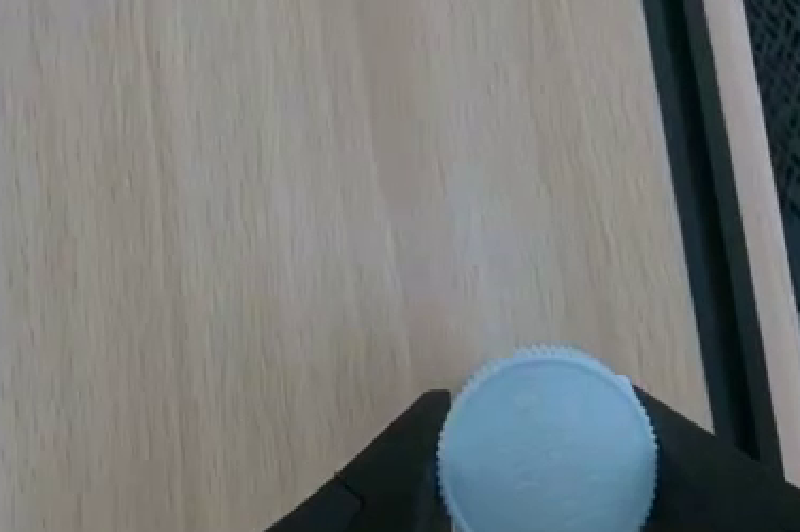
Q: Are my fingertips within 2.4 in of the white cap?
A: yes
